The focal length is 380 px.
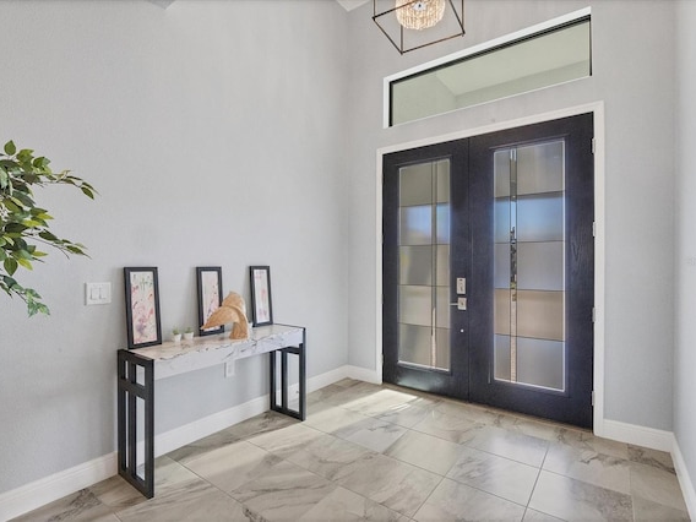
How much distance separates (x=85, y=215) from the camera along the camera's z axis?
2166 millimetres

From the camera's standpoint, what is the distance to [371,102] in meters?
4.07

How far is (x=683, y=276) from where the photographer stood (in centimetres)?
233

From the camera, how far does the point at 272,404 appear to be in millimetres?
3271

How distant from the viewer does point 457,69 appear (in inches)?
142

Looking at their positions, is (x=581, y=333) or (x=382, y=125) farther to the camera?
(x=382, y=125)

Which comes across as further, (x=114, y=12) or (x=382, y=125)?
(x=382, y=125)

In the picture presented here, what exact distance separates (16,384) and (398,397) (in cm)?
283

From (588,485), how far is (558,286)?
4.55 ft

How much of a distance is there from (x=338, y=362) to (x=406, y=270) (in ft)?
3.99

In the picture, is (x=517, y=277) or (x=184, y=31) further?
(x=517, y=277)

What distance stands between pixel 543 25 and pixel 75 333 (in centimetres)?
402

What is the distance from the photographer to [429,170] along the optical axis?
146 inches

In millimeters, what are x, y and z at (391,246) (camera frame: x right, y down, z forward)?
(442, -144, 3933)

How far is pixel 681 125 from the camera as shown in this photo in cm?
237

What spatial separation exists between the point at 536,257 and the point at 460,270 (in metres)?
0.62

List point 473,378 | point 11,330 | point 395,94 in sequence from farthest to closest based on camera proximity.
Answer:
1. point 395,94
2. point 473,378
3. point 11,330

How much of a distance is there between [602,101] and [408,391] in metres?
2.89

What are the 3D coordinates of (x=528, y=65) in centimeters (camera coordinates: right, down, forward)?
(150, -163, 324)

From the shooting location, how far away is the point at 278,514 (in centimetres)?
196

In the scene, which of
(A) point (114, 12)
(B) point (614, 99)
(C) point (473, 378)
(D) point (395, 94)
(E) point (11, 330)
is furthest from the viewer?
(D) point (395, 94)

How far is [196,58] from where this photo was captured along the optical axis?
2752mm

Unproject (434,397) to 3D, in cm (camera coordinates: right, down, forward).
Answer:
(80, 127, 360)
